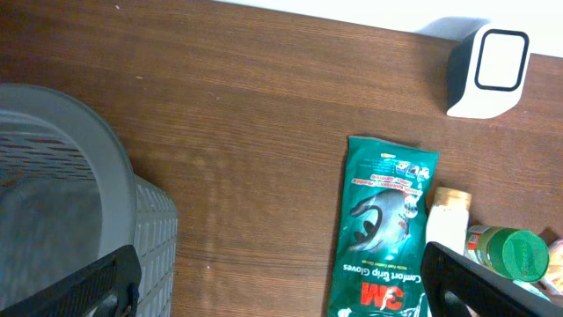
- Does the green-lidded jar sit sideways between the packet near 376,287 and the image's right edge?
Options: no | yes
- yes
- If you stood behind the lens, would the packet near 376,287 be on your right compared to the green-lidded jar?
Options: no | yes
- no
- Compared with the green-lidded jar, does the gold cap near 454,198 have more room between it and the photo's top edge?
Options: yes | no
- no
